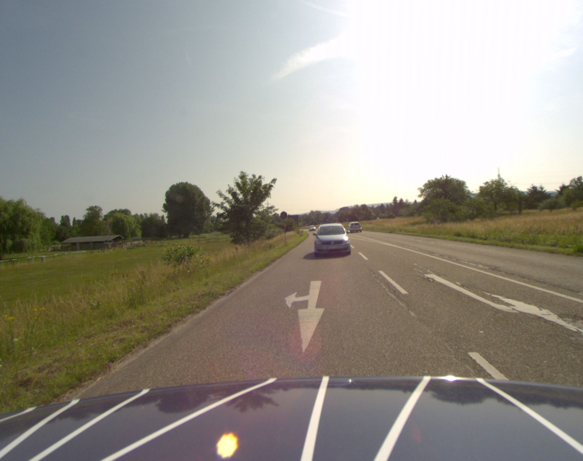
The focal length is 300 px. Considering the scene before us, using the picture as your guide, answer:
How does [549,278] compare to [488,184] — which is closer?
[549,278]

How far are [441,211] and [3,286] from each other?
171ft

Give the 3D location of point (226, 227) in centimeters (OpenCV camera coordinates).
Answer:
(-467, -22, 2324)

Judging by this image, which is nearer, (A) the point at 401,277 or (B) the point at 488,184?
(A) the point at 401,277

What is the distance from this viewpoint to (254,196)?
24.7 meters

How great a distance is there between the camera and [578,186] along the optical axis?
51.0 metres

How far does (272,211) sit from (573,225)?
75.4ft

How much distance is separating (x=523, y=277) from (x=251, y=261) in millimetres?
12714

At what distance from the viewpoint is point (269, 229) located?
25.3m

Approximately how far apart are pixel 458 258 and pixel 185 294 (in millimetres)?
9842

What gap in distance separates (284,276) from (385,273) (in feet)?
11.1

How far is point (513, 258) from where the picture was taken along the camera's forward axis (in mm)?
10196

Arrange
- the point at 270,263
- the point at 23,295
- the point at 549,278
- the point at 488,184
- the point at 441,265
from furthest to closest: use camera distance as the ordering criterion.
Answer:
the point at 488,184, the point at 23,295, the point at 270,263, the point at 441,265, the point at 549,278

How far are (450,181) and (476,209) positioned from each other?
17.1 m

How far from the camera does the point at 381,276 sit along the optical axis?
8.89 m

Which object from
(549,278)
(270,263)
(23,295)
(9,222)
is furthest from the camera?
(9,222)

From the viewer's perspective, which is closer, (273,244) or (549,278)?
(549,278)

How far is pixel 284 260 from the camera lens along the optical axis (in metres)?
14.7

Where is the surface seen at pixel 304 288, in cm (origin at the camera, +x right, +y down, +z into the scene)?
(42, 154, 804)

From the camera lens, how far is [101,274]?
31.5 meters

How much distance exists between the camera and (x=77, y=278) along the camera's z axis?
1191 inches

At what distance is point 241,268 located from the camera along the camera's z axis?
13.5 m

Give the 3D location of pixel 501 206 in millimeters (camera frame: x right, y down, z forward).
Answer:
(48147, -5481, 62937)
